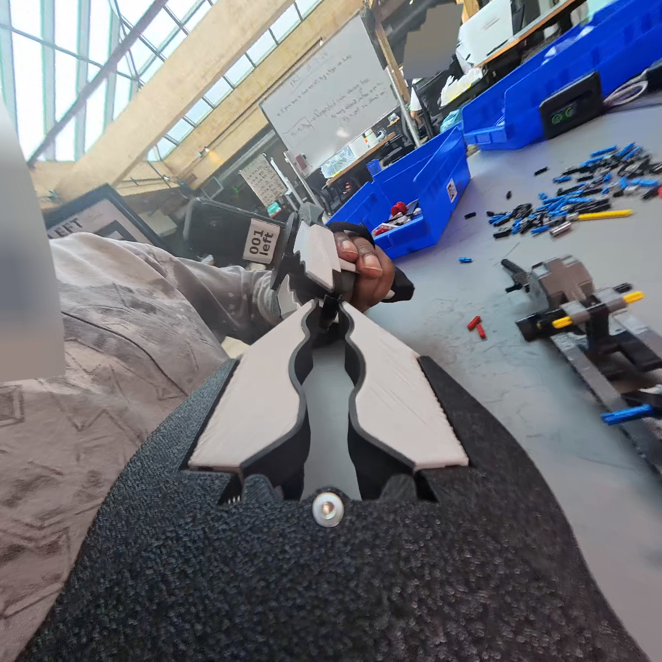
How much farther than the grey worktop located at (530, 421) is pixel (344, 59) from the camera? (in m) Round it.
1.81 meters

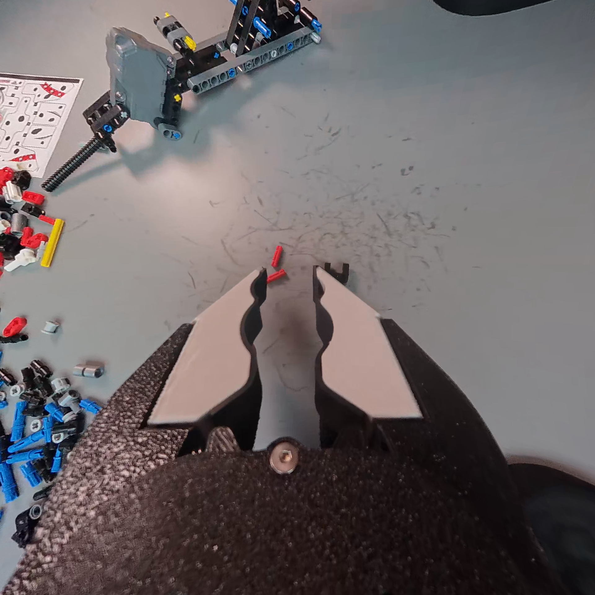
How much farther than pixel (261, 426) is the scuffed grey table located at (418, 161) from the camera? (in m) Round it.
0.03 meters

